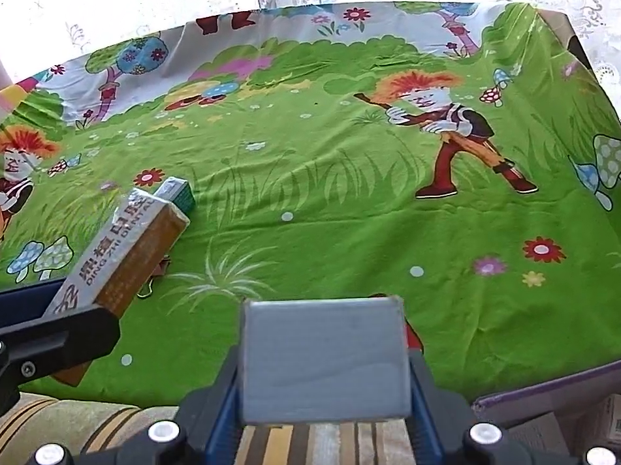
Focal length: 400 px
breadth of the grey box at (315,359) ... 4.3 cm.
